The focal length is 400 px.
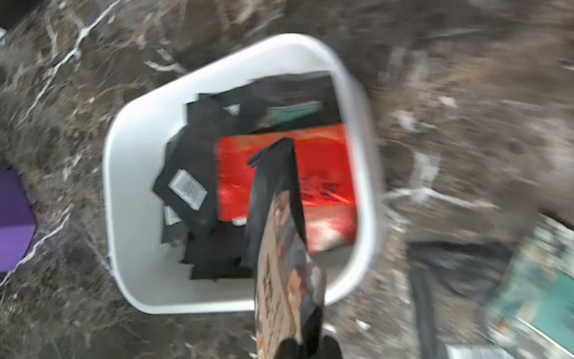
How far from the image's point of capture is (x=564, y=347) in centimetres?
23.6

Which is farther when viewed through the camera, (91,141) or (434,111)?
(91,141)

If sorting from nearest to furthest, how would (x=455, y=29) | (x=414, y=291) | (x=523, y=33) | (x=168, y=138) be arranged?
(x=523, y=33) < (x=455, y=29) < (x=414, y=291) < (x=168, y=138)

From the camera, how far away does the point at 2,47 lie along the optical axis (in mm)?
616

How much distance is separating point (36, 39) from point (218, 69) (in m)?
0.415

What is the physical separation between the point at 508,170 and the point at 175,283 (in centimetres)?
27.5

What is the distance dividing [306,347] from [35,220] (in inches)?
22.90

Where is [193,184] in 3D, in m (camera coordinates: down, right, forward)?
(0.002, -0.072, 0.324)

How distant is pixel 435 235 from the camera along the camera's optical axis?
278 mm

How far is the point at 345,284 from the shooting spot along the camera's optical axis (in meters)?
0.243

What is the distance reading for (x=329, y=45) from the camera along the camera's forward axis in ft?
1.028

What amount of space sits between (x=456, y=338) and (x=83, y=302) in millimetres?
418

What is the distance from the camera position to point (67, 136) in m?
0.520

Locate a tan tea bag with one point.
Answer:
[284,301]

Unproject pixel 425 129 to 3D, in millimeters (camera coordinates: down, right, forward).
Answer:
(-33, 97, 276)

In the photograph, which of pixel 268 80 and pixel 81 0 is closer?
pixel 268 80

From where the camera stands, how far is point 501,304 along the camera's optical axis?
25.4 cm

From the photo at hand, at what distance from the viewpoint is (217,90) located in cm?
33.2
